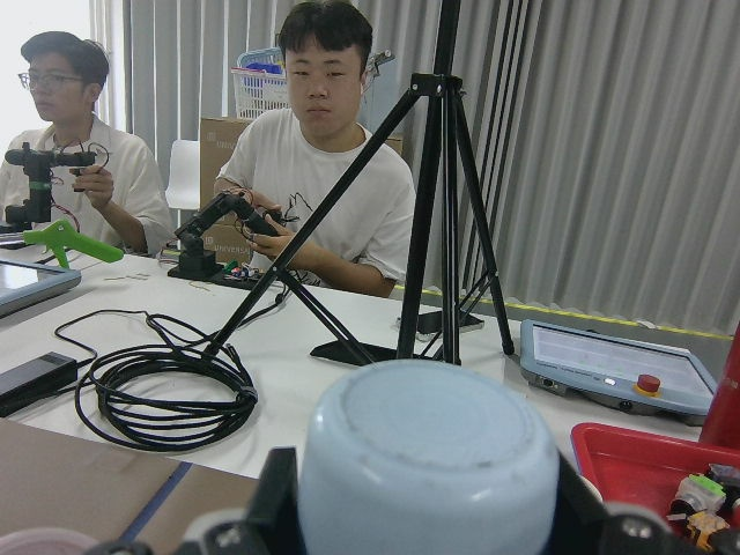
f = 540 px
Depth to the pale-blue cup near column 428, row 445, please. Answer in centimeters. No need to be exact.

Estimated at 11 cm.

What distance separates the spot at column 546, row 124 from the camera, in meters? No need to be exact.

I'd say 3.08 m.

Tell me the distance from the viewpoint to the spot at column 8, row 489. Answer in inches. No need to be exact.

16 in or so.

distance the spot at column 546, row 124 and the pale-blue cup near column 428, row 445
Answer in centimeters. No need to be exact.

325 cm or so.

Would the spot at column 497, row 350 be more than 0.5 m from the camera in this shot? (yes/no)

Yes

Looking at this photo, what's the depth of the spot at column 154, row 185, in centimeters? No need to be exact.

159 cm.

